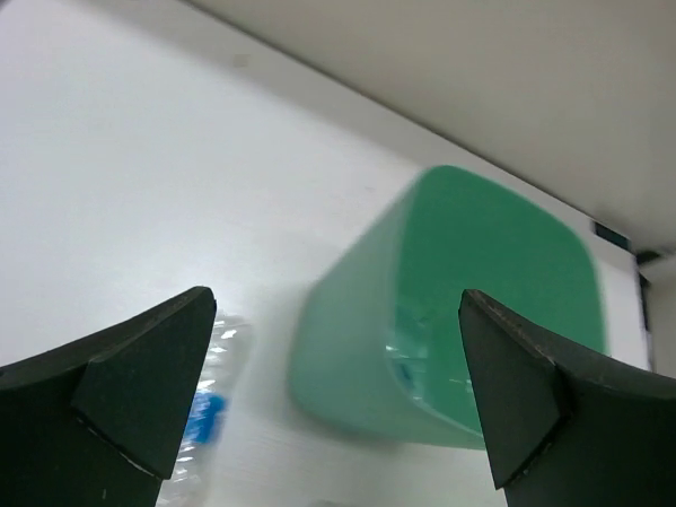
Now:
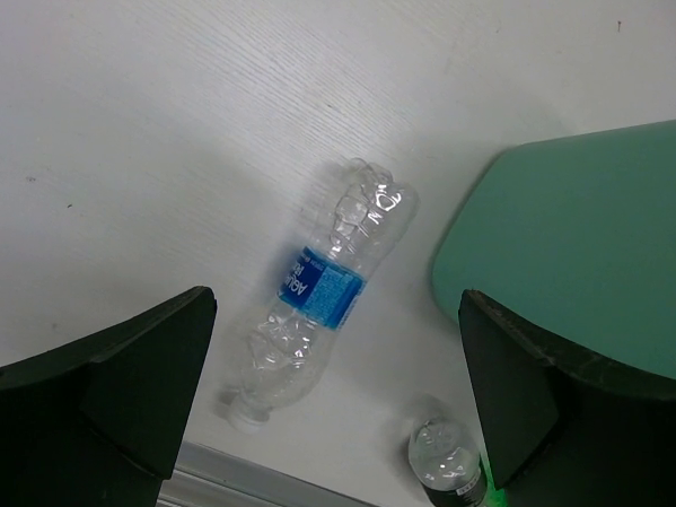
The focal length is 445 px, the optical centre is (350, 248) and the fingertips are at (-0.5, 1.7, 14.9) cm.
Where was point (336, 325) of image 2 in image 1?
[207, 439]
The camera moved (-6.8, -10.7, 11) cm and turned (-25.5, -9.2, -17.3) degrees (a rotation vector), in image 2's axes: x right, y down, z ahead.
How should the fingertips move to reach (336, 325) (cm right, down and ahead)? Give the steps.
In image 1: (207, 439)
Lens distortion: small
Corrected for the turn = (207, 439) rotated by (25.5, 9.2, 17.3) degrees = (273, 195)
Disparity in y = 195 - 325 = -130 px
Pixels from centre = 195 - 248 = -53 px
Depth = (focal length · move down - pixels from centre · move ahead) / disparity = (445 · (-10.7) - (-53) · 11) / (-130) = (-4761.5 - (-583)) / (-130) = -4178.5 / (-130) = 32.1 cm
Right of the camera = (x - centre x) · depth / focal length = (336 - 350) · 32.1 / 445 = -1.0 cm
Down from the camera = (y - centre y) · depth / focal length = (325 - 248) · 32.1 / 445 = 5.6 cm
From the fingertips = (right, down, depth) - fingertips = (-1.0, 5.6, 32.1) - (-0.5, 1.7, 14.9) = (-0.5, 3.9, 17.2) cm
Between the fingers? no
